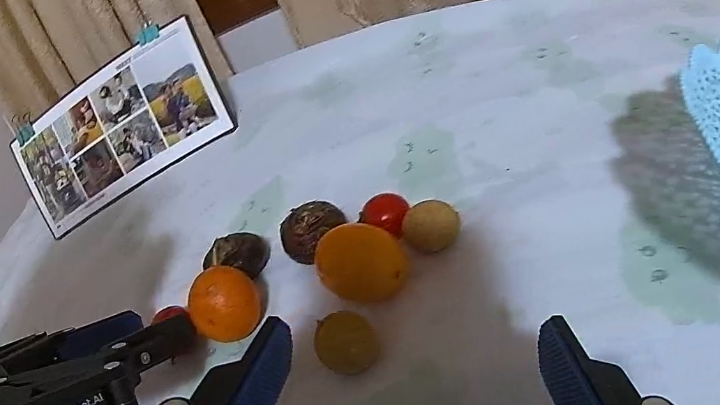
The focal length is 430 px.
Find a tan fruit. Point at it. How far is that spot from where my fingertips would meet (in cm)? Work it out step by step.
Where the fingertips would meet: at (414, 333), depth ≈ 12.9 cm
Tan fruit: at (346, 342), depth ≈ 16.4 cm
Ahead = object depth - fingertip depth = 16.4 - 12.9 = 3.5 cm
Right of the fingertips ≈ -2.7 cm
Down from the fingertips ≈ 1.4 cm
Distance = √(ahead² + right² + down²) = √(3.5² + (-2.7)² + 1.4²) = 4.6 cm
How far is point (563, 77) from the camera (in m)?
0.299
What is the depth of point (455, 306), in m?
0.183
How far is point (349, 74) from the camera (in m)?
0.425
